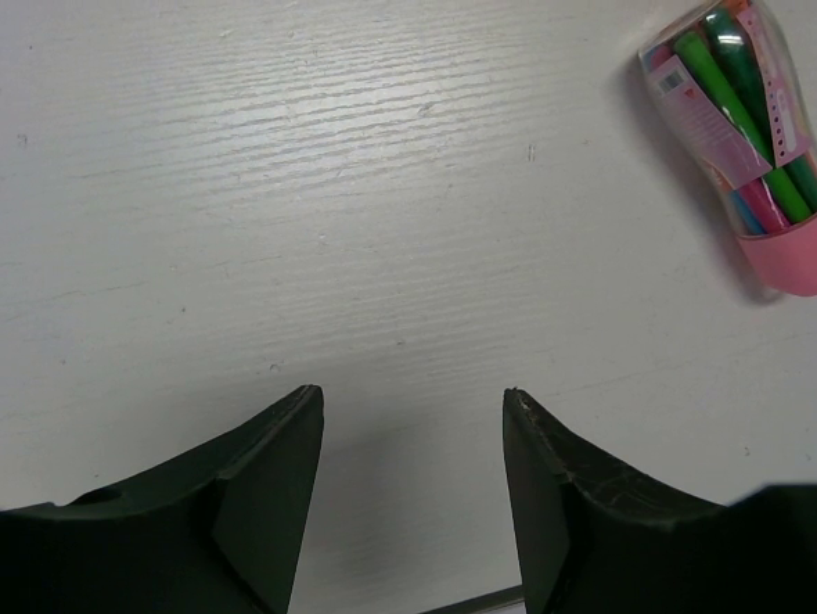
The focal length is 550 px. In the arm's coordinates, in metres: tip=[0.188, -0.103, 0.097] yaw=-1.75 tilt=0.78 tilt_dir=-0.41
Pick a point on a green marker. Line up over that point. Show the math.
Green marker: at (691, 49)
Spot straight below the gripper: (374, 349)
Gap right in the image ~ 0.115 m
Gap up in the image ~ 0.116 m
Image right, in the arm's axes = (cos(yaw), sin(yaw)) = (cos(-1.75), sin(-1.75)) = (-0.178, -0.984)
Image up, in the arm's axes = (-sin(yaw), cos(yaw)) = (0.984, -0.178)
Move = gap right * image right + gap up * image up = 0.115 * (-0.178, -0.984) + 0.116 * (0.984, -0.178) = (0.094, -0.134) m
Goal = tip + move = (0.188, -0.103) + (0.094, -0.134) = (0.282, -0.237) m
Length of the move = sqrt(0.094**2 + (-0.134)**2) = 0.164 m
Lined up before the move (within 0.02 m)? 0.164 >= 0.02, so no
